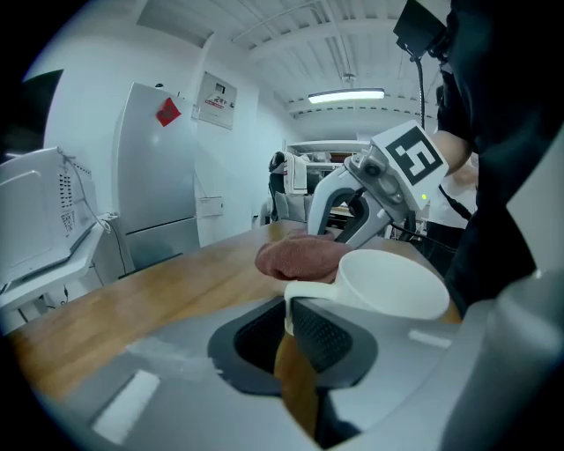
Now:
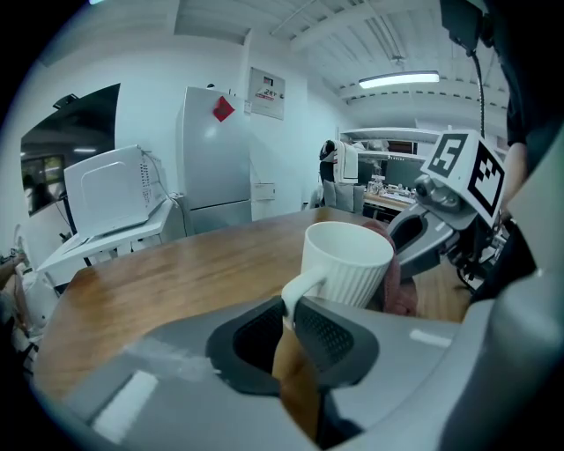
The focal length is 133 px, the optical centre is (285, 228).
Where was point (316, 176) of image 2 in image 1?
[265, 188]
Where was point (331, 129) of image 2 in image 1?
[279, 142]
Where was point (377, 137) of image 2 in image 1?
[321, 150]
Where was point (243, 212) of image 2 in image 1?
[189, 232]
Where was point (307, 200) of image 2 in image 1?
[257, 213]
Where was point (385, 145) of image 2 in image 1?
[328, 157]
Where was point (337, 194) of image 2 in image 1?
[289, 205]
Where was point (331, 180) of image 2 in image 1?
[282, 191]
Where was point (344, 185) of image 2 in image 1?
[294, 196]
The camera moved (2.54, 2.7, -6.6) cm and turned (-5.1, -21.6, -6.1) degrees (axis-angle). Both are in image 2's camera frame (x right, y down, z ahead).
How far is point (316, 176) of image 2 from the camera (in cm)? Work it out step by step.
Same point in image 1: (265, 188)
Lens distortion: small
Without the rotation = (265, 188) rotated by (5.1, 21.6, 6.1) degrees = (321, 174)
Disparity in x = 321 - 316 = 5 px, too small to triangulate
Depth ≈ 218.0 cm
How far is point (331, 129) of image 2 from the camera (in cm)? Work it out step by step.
Same point in image 1: (279, 142)
Lens distortion: too large to triangulate
Depth ≈ 205.5 cm
